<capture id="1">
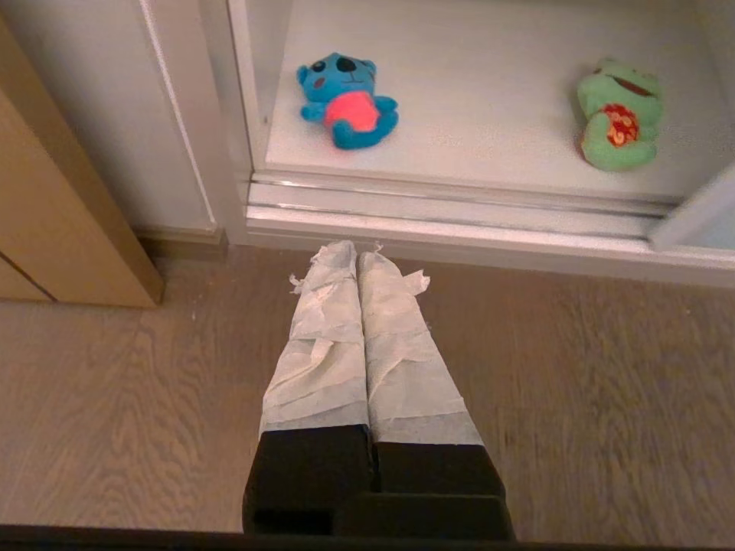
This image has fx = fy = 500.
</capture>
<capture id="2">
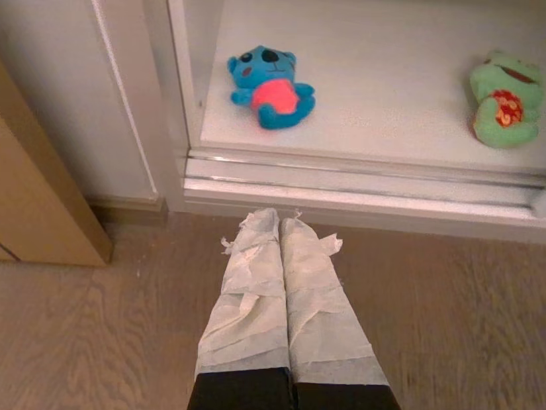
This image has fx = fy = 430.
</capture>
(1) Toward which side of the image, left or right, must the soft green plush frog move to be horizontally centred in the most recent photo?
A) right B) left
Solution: B)
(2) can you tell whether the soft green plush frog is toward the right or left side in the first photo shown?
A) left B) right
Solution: B)
